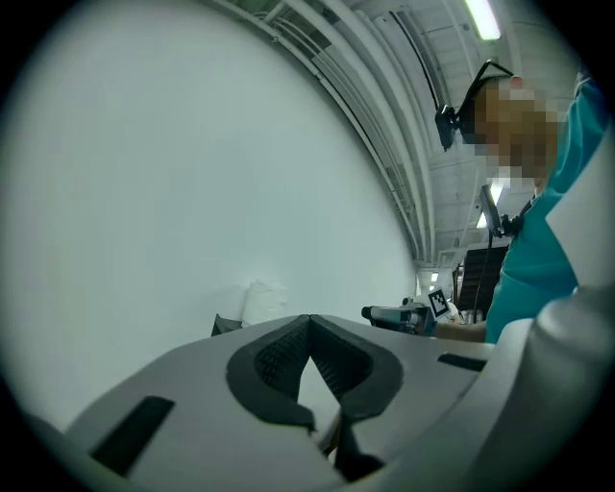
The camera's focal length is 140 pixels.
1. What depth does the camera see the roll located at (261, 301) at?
Approximately 29.9cm.
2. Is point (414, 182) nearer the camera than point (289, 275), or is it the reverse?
Point (289, 275).
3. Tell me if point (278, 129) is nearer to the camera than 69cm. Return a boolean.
True
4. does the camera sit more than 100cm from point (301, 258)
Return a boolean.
False
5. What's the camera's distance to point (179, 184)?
Approximately 24.0cm.
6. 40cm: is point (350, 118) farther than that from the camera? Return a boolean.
True
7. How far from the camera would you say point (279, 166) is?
Approximately 44.7cm.
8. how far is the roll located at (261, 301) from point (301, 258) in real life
Approximately 21.3cm.
